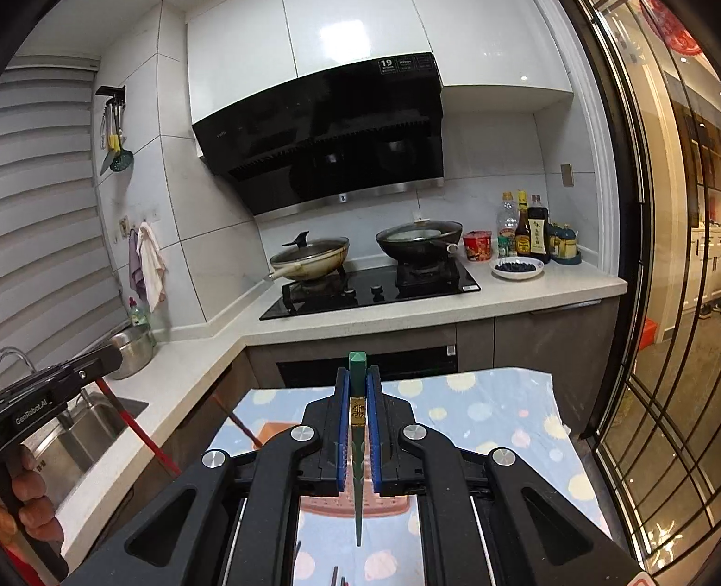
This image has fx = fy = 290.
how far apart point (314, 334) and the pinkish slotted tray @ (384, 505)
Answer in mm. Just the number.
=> 592
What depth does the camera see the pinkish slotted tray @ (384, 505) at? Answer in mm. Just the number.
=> 310
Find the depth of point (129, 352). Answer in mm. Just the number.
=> 731
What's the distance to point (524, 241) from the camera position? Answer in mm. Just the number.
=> 1025
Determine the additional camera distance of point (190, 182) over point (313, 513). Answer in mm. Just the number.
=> 543
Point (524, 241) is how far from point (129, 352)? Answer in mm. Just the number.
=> 1540
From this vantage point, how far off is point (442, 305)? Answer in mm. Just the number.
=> 806
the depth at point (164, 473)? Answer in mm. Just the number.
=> 451
